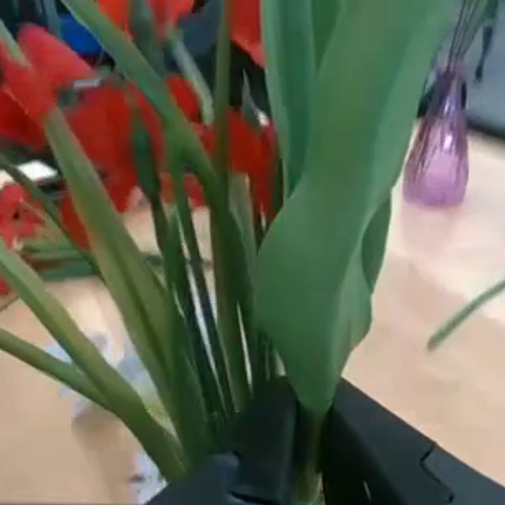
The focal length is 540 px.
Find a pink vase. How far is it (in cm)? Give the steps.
Location: (439, 158)
Edges: (433, 206), (445, 69)
Size in the image = √((445 − 433)² + (206 − 69)²) = 138 px
Real size ≈ 13.7 cm
Depth = focal length × real size / size in the image = 540 × 13.7 / 138 = 53.6 cm
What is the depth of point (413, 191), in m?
0.594
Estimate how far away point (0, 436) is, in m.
0.359
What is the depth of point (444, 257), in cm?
50.1
